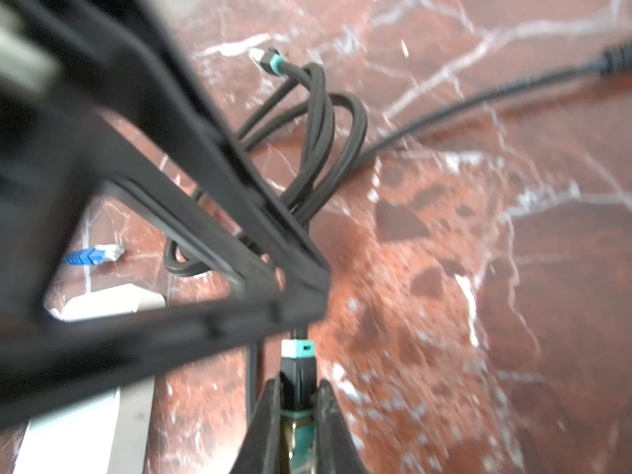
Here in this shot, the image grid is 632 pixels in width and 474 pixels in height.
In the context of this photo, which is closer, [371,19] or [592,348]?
[592,348]

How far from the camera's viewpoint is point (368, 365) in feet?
0.406

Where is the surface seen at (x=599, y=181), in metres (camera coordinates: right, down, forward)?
(0.122, -0.023, 0.127)

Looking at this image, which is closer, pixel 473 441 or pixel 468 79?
pixel 473 441

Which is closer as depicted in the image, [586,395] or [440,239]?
[586,395]

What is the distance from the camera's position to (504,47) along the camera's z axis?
0.557ft

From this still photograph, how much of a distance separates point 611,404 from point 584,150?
3.91 inches

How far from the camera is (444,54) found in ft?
0.596

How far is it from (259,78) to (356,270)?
0.191 meters

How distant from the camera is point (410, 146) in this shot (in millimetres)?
163

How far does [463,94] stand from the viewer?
0.165 metres

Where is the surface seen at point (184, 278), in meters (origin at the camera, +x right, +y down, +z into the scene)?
(-0.090, 0.026, 0.175)

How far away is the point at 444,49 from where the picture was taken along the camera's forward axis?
0.183 meters

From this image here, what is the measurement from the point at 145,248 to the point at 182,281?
5.3 cm

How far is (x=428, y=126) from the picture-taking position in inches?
6.46

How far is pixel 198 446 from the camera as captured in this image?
0.131 metres

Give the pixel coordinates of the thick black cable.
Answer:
[347, 123]

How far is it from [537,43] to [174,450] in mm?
289
